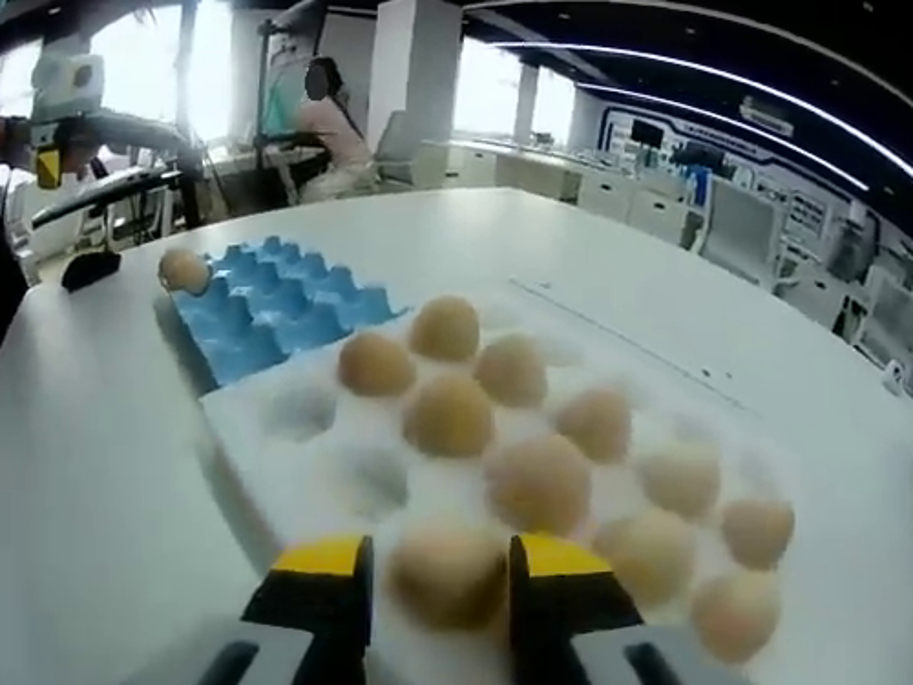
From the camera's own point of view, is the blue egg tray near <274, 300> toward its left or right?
left
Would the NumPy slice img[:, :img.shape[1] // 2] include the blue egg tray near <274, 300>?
yes
